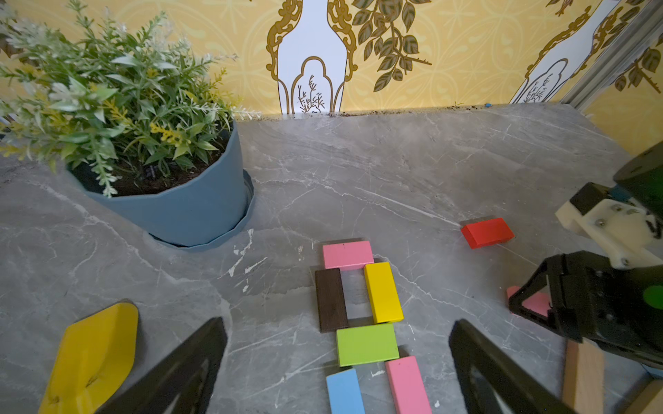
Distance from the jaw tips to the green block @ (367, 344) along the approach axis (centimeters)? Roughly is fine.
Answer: 8 cm
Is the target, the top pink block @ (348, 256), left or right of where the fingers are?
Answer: Right
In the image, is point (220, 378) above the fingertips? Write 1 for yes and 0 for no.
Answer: 0
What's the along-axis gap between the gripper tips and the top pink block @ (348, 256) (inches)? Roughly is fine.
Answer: 6 in
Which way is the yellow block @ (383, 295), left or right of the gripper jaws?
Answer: Right
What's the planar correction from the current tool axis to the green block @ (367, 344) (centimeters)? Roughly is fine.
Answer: 3 cm right / 14 cm down
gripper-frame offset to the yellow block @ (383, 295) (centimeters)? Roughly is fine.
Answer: 6 cm right / 12 cm down / 12 cm forward
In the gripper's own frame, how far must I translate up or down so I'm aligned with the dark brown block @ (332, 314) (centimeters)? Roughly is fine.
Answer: 12 cm down
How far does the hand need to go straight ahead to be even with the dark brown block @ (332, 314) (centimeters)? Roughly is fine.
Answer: 10 cm
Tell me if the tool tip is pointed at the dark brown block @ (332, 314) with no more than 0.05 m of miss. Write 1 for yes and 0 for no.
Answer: 0
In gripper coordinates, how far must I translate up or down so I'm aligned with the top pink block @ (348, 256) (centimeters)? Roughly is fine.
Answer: 10 cm down
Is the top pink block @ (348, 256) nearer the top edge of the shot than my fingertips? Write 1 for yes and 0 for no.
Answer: 1
